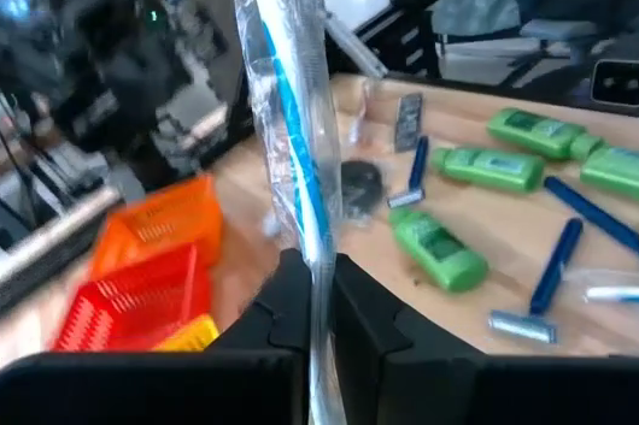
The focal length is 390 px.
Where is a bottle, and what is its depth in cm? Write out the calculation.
Location: (453, 264)
Opposite edges: (420, 266), (448, 232)
Size in pixels = sqrt((448 - 420)^2 + (266 - 232)^2) = 44 px
Actual size: about 3.6 cm
Depth = focal length * actual size / size in pixels = 390 * 3.6 / 44 = 31.9 cm
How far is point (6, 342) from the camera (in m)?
0.515
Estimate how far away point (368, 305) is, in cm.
7.4
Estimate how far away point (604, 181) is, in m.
0.311
